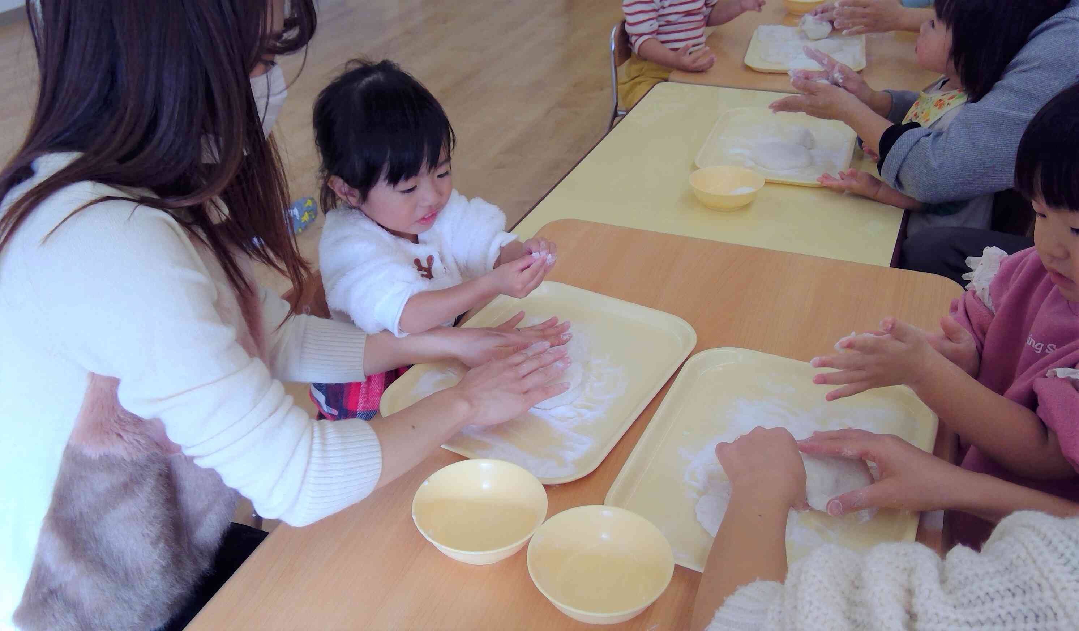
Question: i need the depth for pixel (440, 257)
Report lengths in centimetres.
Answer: 132 centimetres

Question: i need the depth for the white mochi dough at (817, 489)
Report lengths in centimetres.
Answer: 89 centimetres

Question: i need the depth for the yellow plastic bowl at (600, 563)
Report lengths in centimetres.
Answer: 82 centimetres

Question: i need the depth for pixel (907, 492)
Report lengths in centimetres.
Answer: 85 centimetres

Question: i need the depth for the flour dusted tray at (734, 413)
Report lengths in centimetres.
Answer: 100 centimetres

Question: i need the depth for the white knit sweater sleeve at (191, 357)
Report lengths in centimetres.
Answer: 78 centimetres

